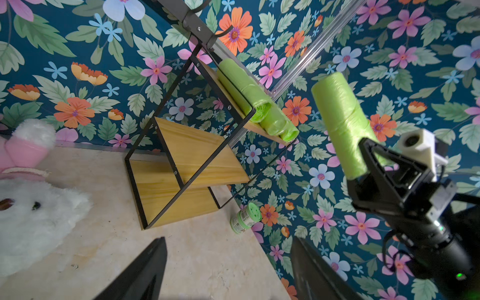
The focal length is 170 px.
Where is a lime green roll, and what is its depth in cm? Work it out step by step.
Pixel: (274, 123)
Edge pixels: (268, 133), (281, 111)
Size in pixels = √((281 - 268)² + (133 - 111)²) = 26 px
Actual size ≈ 5.1 cm
Distance from the camera = focal length · actual size / size in pixels = 170 · 5.1 / 26 = 33.3 cm
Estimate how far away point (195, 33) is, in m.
0.387
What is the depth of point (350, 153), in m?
0.223
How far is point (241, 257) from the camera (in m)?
0.571
